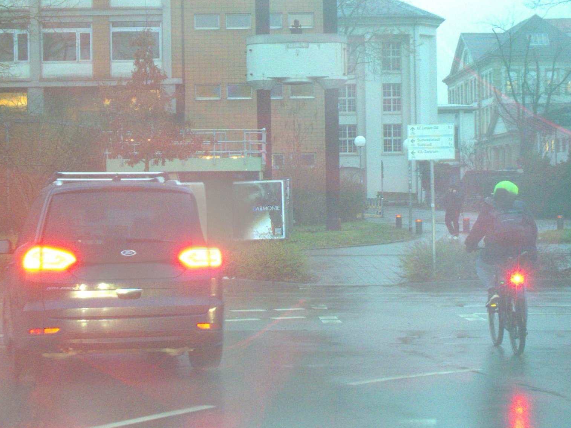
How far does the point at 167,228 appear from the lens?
10488mm

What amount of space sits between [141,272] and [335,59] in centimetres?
3541

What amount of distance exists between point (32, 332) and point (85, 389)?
2.04 ft

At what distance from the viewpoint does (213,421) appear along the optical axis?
34.4ft

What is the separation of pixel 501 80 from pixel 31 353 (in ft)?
16.7

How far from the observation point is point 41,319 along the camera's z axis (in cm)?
1024

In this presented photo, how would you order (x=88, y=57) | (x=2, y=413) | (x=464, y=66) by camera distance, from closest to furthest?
(x=2, y=413) < (x=464, y=66) < (x=88, y=57)

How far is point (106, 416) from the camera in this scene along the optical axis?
10273 mm

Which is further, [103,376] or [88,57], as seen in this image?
[88,57]

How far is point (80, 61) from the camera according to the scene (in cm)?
6670

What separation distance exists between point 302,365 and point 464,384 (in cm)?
236

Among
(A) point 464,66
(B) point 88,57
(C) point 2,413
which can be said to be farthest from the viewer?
(B) point 88,57

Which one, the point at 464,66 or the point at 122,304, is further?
the point at 464,66

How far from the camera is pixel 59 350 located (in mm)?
10238

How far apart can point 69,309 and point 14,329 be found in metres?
0.45

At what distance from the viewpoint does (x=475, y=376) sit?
39.7 ft

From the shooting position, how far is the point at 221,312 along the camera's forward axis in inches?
413

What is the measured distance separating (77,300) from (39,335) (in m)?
0.41

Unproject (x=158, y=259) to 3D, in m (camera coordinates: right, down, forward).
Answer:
(-1.02, 0.37, 10.41)

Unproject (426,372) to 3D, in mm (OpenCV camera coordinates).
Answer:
(1330, 1487, 12253)

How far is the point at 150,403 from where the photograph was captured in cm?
1036

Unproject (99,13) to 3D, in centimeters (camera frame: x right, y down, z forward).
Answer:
(-960, -1029, 6657)

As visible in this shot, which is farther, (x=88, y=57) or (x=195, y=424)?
(x=88, y=57)
